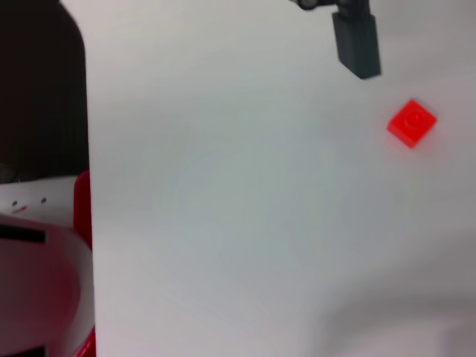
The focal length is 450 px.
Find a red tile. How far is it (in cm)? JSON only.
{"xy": [410, 123], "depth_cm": 21.3}
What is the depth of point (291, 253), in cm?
22.1
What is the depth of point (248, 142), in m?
0.24
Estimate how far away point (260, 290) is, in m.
0.22
